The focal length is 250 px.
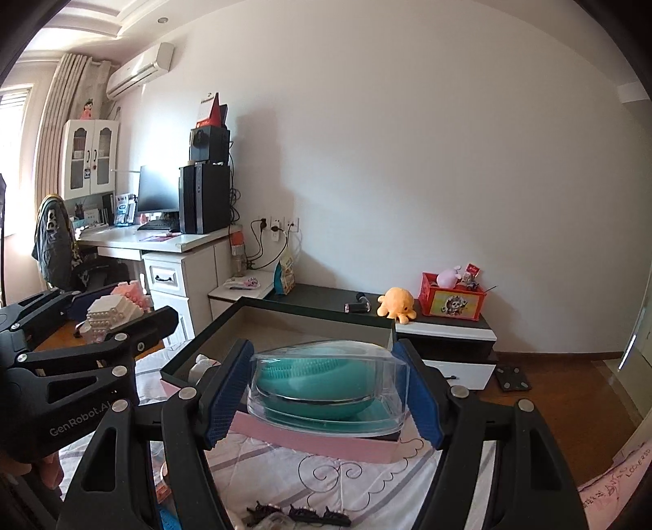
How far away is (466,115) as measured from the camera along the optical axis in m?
1.005

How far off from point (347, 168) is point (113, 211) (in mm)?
2116

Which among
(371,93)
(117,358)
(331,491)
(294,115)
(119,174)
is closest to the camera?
(117,358)

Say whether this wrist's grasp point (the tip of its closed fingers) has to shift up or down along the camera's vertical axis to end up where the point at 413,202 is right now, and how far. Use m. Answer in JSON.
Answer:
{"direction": "up", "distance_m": 0.444}

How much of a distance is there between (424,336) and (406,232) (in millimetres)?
569

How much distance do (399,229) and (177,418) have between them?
1.360m

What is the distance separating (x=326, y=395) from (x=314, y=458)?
20.4 centimetres

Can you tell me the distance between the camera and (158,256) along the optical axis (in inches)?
40.28

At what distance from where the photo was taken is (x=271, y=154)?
1.302 meters

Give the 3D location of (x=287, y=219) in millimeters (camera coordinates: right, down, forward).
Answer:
(-194, -342, 1405)

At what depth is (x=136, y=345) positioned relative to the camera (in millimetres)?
97

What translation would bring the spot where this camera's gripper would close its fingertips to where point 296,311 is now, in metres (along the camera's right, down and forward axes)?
(-0.044, 0.021, 0.312)

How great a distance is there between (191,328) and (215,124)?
42.71 inches

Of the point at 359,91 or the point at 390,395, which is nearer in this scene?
the point at 390,395

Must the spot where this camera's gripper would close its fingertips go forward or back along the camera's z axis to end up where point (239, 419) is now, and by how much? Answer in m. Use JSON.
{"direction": "forward", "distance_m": 0.100}

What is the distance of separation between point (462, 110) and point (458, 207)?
0.585 m

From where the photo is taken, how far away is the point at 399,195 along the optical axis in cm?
123.9

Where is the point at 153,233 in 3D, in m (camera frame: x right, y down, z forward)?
(-0.993, -0.269, 1.233)

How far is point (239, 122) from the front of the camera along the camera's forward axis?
50.01 inches

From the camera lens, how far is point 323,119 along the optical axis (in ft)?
3.890

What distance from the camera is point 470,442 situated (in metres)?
0.048

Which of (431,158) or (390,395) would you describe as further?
(431,158)

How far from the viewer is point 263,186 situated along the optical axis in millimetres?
1371

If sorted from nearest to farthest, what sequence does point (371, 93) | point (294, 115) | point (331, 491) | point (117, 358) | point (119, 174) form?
1. point (117, 358)
2. point (331, 491)
3. point (371, 93)
4. point (294, 115)
5. point (119, 174)

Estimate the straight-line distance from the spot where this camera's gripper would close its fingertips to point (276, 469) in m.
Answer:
0.184

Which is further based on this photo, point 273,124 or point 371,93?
point 273,124

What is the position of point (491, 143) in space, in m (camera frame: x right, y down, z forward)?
(0.961, -0.767, 1.020)
